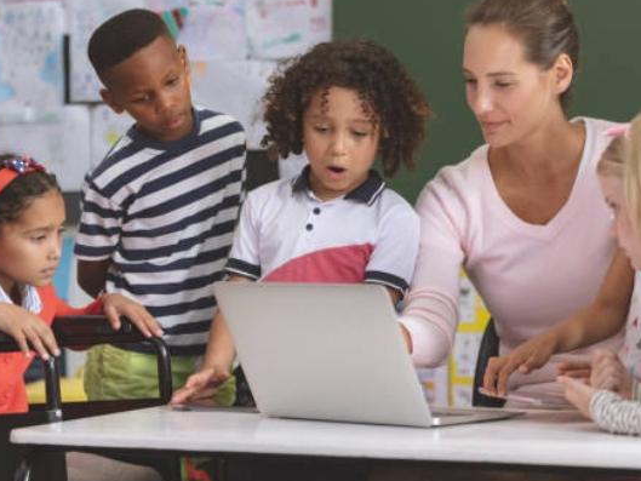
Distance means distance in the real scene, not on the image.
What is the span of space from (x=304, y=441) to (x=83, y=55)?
8.37 ft

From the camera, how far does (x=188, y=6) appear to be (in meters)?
3.89

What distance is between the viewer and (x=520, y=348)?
2088 millimetres

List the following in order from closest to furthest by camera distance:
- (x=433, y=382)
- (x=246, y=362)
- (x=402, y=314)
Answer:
(x=246, y=362), (x=402, y=314), (x=433, y=382)

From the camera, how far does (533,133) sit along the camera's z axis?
2.33 m

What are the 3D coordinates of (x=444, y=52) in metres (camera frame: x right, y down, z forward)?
(0.31, -0.47, 3.61)

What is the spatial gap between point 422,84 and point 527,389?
1438 millimetres

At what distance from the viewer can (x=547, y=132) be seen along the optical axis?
2338mm

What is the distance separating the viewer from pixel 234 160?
265 centimetres

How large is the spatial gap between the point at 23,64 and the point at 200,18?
0.57m

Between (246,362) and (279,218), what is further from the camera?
(279,218)

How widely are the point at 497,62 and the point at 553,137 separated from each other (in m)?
0.17

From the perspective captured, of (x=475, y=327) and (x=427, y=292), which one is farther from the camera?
(x=475, y=327)

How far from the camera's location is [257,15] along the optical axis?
12.5 feet

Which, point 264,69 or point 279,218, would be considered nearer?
point 279,218

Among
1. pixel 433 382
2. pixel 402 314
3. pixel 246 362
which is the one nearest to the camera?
pixel 246 362

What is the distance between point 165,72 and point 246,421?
2.88 ft

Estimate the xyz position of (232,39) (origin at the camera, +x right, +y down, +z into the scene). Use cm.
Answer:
(-24, -55, 385)

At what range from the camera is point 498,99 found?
2.25 metres

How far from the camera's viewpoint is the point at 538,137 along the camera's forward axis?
2339 mm

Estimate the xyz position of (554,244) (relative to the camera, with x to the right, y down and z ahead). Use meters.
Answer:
(0.38, 0.01, 2.32)

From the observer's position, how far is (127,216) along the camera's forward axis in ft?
8.64

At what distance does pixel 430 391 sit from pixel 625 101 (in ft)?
2.85
